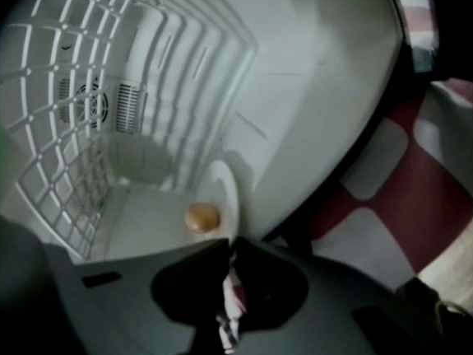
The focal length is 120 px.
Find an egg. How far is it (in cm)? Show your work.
Pixel: (202, 217)
Endpoints: (202, 203), (202, 233)
Span in the image = 233 - 203 = 30 px
Real span ≈ 4.1 cm
Depth = focal length · real span / span in the image = 120 · 4.1 / 30 = 16.4 cm
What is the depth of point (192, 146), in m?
0.24
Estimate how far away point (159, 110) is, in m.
0.18
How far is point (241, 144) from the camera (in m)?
0.15
